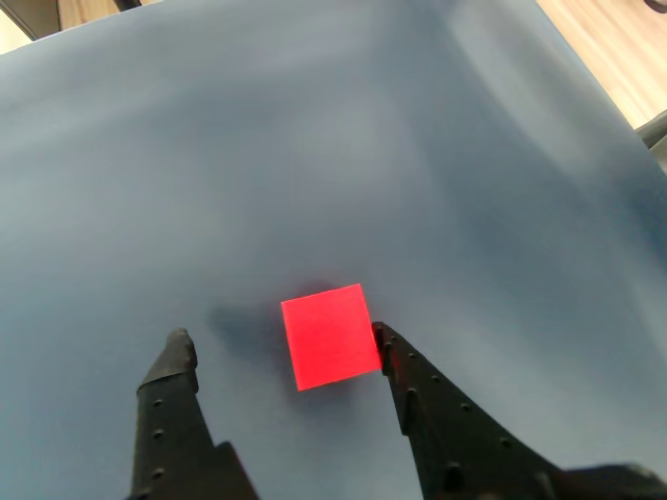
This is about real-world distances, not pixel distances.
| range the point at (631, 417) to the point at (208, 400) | 187 millimeters |
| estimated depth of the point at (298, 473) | 153 millimeters |
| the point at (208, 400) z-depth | 159 millimeters |
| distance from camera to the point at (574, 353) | 165 millimeters |
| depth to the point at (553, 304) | 170 millimeters |
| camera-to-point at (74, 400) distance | 158 millimeters |
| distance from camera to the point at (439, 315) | 168 millimeters |
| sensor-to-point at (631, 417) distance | 159 millimeters |
